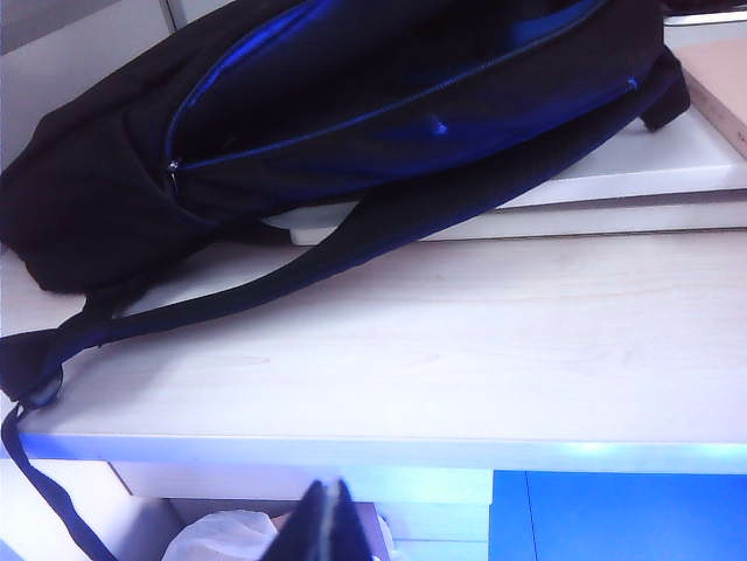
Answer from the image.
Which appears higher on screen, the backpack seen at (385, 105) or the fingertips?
the backpack seen at (385, 105)
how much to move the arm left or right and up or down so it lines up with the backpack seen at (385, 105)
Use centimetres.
right: 1 centimeter, up: 3 centimeters
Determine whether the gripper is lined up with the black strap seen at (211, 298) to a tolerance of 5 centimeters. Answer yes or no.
no
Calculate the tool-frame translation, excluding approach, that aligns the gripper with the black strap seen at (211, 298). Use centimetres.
left: 9 centimeters, then down: 8 centimeters
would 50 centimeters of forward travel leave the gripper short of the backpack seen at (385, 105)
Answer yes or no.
no
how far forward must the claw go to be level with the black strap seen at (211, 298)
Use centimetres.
about 19 centimeters
